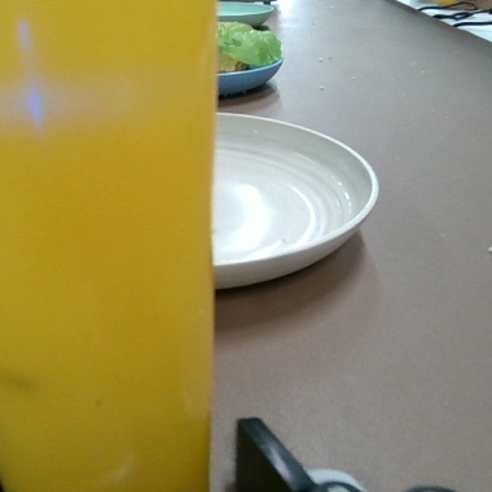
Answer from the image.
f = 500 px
[INFO] the blue plate at (234,82) depth along approach from the jaw tips: 12.8 inches.
[INFO] sideways offset of the yellow bottle at (36,75) from fingertips: Left: 0.2 inches.
[INFO] the blue plate at (234,82) offset left or right of the gripper: Right: 2.5 inches.
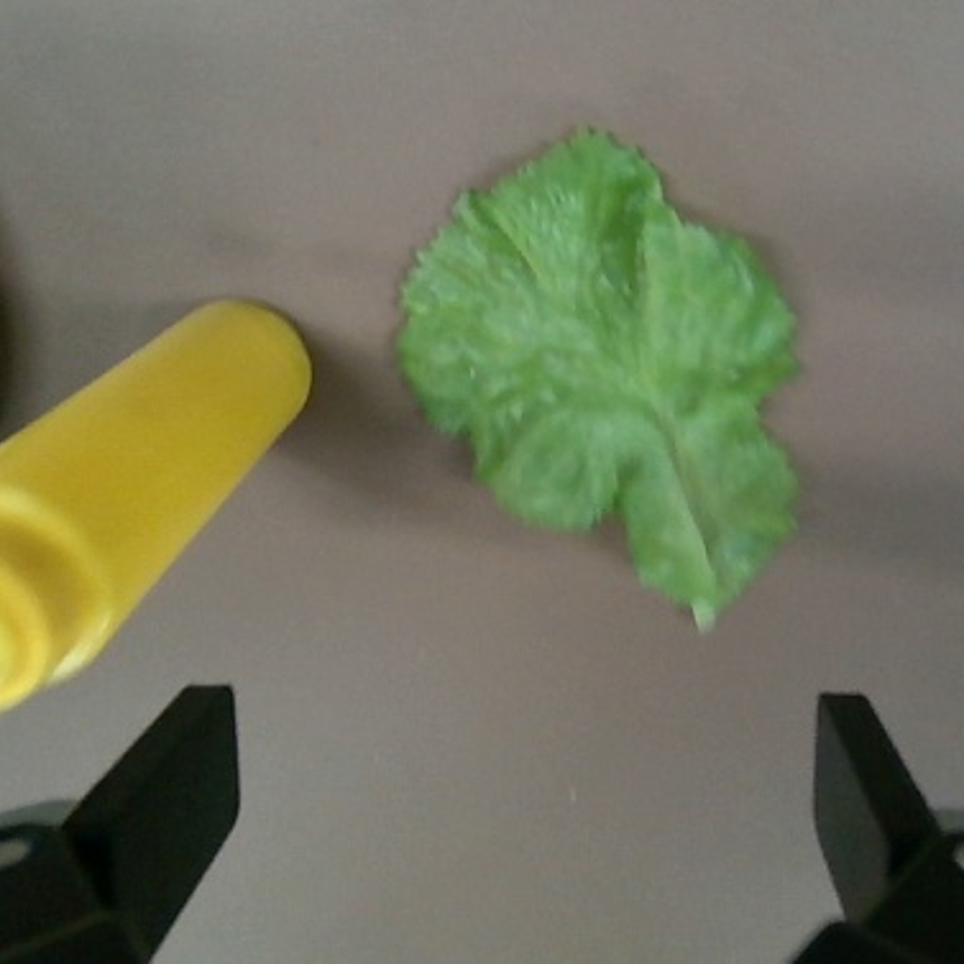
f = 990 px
[INFO] the yellow squeeze bottle at (6,579) depth along approach from the jaw tips: 1.0 inches.
[INFO] sideways offset of the leaf at (602,338) from fingertips: Right: 0.5 inches.
[INFO] the yellow squeeze bottle at (6,579) offset left or right of the gripper: Left: 4.0 inches.
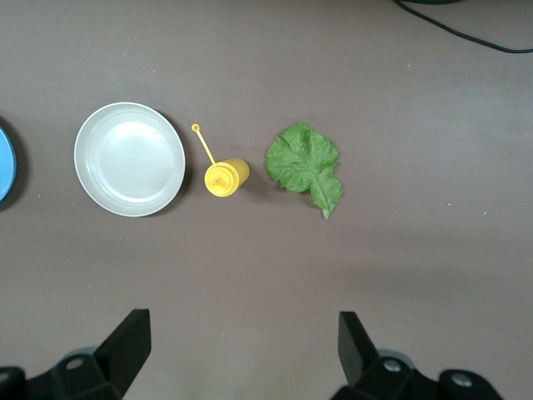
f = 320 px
[INFO] the green lettuce leaf depth along approach from the jaw tips: 15.9 inches.
[INFO] sideways offset of the green lettuce leaf from fingertips: Right: 2.9 inches.
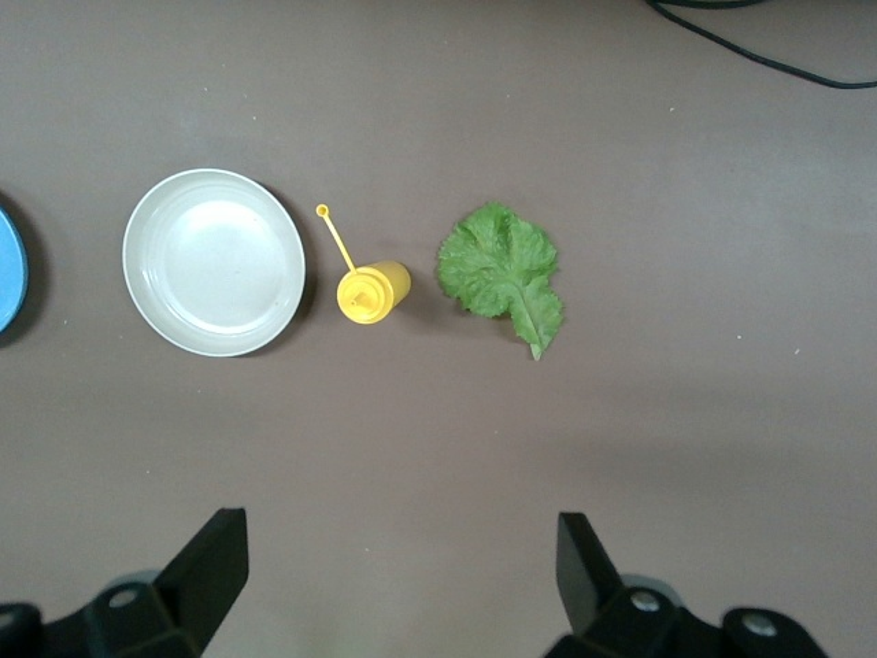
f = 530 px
[INFO] the green lettuce leaf depth along approach from the jaw tips: 16.0 inches.
[INFO] sideways offset of the green lettuce leaf from fingertips: Right: 2.9 inches.
